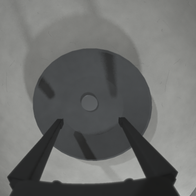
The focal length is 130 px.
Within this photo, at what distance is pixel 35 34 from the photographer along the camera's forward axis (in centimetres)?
15.5

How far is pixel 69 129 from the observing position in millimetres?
187

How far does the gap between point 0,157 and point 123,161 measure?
0.875 feet

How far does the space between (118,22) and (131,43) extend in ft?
0.11

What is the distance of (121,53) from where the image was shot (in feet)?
0.53

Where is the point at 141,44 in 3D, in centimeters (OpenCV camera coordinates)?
(5.8, -7.0, 15.8)

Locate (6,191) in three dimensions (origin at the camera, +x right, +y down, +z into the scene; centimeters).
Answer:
(-28.0, 29.4, 26.7)

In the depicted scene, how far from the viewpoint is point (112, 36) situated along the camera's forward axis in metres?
0.16

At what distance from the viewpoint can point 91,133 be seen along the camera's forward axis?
0.19 meters

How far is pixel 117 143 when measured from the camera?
181 millimetres

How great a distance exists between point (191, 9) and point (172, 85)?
13.0cm

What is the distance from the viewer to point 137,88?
158mm

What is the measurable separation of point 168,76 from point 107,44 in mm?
95

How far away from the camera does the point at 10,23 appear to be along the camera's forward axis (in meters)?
0.15

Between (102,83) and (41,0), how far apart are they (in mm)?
150

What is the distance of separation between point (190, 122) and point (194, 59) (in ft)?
0.34

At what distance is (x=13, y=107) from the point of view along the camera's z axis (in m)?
0.19

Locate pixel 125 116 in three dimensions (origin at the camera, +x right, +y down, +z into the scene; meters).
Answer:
(0.039, 0.026, 0.179)
